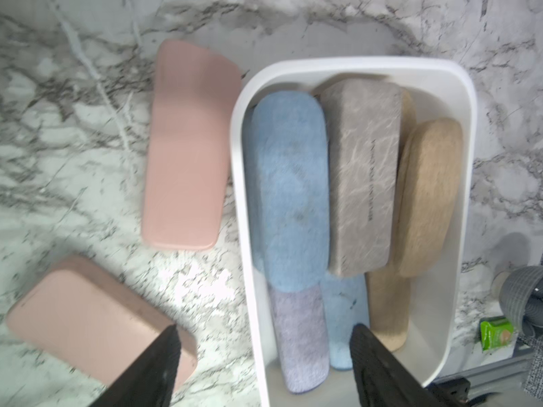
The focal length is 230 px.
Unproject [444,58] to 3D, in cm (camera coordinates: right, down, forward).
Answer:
(20.8, -16.4, 28.9)

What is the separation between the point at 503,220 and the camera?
0.40m

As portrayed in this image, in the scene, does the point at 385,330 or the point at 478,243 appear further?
the point at 478,243

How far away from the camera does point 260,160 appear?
6.79 inches

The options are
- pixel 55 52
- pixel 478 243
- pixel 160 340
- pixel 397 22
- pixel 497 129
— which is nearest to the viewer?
pixel 160 340

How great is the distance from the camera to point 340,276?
0.21 meters

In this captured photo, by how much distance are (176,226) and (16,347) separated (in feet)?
0.62

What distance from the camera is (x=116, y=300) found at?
196 mm

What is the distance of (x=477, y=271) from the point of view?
40.3 centimetres

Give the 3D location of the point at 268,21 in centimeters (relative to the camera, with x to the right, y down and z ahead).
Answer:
(-0.4, -16.0, 21.7)

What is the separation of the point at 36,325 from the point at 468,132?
41.7 cm

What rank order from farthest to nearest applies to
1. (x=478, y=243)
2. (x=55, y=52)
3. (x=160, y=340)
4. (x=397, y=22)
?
(x=478, y=243), (x=397, y=22), (x=55, y=52), (x=160, y=340)

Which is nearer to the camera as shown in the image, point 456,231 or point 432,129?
point 432,129

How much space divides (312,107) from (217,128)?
79mm

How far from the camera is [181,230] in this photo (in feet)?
0.65

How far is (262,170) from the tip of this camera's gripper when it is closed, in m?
0.11

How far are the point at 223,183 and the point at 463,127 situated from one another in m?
0.24

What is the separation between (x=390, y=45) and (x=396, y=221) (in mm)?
184

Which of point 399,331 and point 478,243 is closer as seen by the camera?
point 399,331

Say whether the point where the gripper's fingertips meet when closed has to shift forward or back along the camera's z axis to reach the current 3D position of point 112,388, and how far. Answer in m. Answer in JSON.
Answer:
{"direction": "back", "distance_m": 0.035}

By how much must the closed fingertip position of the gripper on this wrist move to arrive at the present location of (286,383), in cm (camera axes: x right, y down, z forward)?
(2.1, 14.1, 16.5)

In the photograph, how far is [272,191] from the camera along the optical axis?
0.18 m

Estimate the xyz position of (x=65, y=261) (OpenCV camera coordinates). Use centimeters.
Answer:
(-17.7, 4.6, 18.5)

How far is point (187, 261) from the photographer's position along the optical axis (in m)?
0.24

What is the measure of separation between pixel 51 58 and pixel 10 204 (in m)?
0.12

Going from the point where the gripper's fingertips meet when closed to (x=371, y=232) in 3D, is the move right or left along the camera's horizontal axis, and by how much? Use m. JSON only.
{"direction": "right", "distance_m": 0.095}

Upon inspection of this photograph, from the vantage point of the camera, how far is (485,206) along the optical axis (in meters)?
0.37
